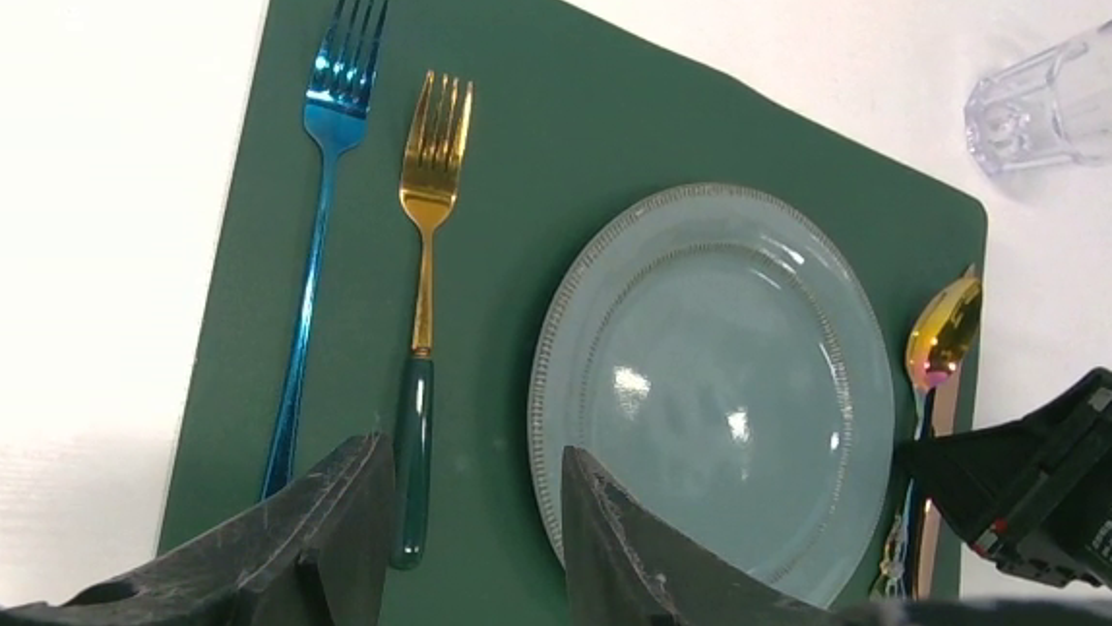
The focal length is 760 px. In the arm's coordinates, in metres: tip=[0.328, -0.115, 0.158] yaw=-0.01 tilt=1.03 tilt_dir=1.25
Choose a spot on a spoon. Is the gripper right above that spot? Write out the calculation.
Spoon: pixel (942, 338)
Spot straight below the gripper: (307, 438)
Gap right in the image ≈ 0.352 m
Gap up in the image ≈ 0.058 m
Image right, in the arm's axes = (cos(yaw), sin(yaw)) = (cos(-0.01), sin(-0.01)) = (1.000, -0.010)
Image up, in the arm's axes = (-sin(yaw), cos(yaw)) = (0.010, 1.000)
Move = gap right × image right + gap up × image up = 0.352 × (1.000, -0.010) + 0.058 × (0.010, 1.000) = (0.353, 0.054) m
Target = tip + move = (0.328, -0.115) + (0.353, 0.054) = (0.681, -0.061) m
Distance to move = √(0.353² + 0.054²) = 0.357 m
Lined up (within 0.02 m)? 0.357 ≥ 0.02, so no
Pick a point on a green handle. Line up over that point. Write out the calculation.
Green handle: pixel (417, 384)
Spot straight below the gripper: (307, 438)
Gap right in the image ≈ 0.041 m
Gap up in the image ≈ 0.021 m
Image right, in the arm's axes = (cos(yaw), sin(yaw)) = (cos(-0.01), sin(-0.01)) = (1.000, -0.010)
Image up, in the arm's axes = (-sin(yaw), cos(yaw)) = (0.010, 1.000)
Move = gap right × image right + gap up × image up = 0.041 × (1.000, -0.010) + 0.021 × (0.010, 1.000) = (0.041, 0.021) m
Target = tip + move = (0.328, -0.115) + (0.041, 0.021) = (0.369, -0.094) m
Distance to move = √(0.041² + 0.021²) = 0.046 m
Lined up before moving (within 0.02 m)? 0.046 ≥ 0.02, so no
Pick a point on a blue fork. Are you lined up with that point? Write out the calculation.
Blue fork: pixel (343, 76)
Spot straight below the gripper: (307, 438)
Gap right in the image ≈ 0.008 m
Gap up in the image ≈ 0.137 m
Image right, in the arm's axes = (cos(yaw), sin(yaw)) = (cos(-0.01), sin(-0.01)) = (1.000, -0.010)
Image up, in the arm's axes = (-sin(yaw), cos(yaw)) = (0.010, 1.000)
Move = gap right × image right + gap up × image up = 0.008 × (1.000, -0.010) + 0.137 × (0.010, 1.000) = (0.009, 0.137) m
Target = tip + move = (0.328, -0.115) + (0.009, 0.137) = (0.337, 0.022) m
Distance to move = √(0.009² + 0.137²) = 0.137 m
Lined up (within 0.02 m)? 0.137 ≥ 0.02, so no
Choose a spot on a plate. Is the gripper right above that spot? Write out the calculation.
Plate: pixel (713, 357)
Spot straight below the gripper: (307, 438)
Gap right in the image ≈ 0.192 m
Gap up in the image ≈ 0.040 m
Image right, in the arm's axes = (cos(yaw), sin(yaw)) = (cos(-0.01), sin(-0.01)) = (1.000, -0.010)
Image up, in the arm's axes = (-sin(yaw), cos(yaw)) = (0.010, 1.000)
Move = gap right × image right + gap up × image up = 0.192 × (1.000, -0.010) + 0.040 × (0.010, 1.000) = (0.192, 0.038) m
Target = tip + move = (0.328, -0.115) + (0.192, 0.038) = (0.520, -0.077) m
Distance to move = √(0.192² + 0.038²) = 0.196 m
Lined up (within 0.02 m)? 0.196 ≥ 0.02, so no
